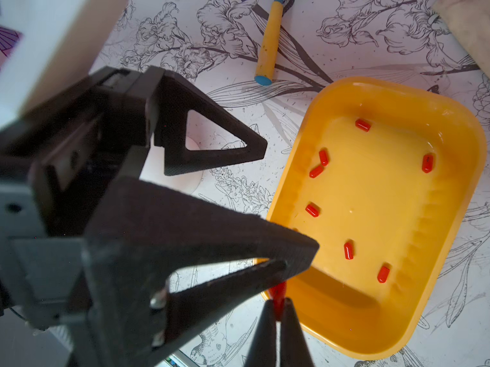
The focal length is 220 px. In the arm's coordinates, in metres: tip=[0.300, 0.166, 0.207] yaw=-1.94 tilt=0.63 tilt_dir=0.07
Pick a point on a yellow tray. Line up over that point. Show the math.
Yellow tray: at (475, 150)
Going straight down, the gripper lands at: (322, 245)
Error right in the picture ≈ 0.138 m
Error up in the picture ≈ 0.091 m
Picture right, in the arm's axes = (cos(yaw), sin(yaw)) = (cos(-1.94), sin(-1.94)) = (-0.361, -0.933)
Picture up, in the arm's axes = (-sin(yaw), cos(yaw)) = (0.933, -0.361)
Move = error right × picture right + error up × picture up = 0.138 × (-0.361, -0.933) + 0.091 × (0.933, -0.361) = (0.035, -0.162) m
Goal = tip + move = (0.300, 0.166) + (0.035, -0.162) = (0.335, 0.004) m
Distance to move = √(0.035² + (-0.162)²) = 0.166 m
Already lined up (within 0.02 m)? 0.166 ≥ 0.02, so no
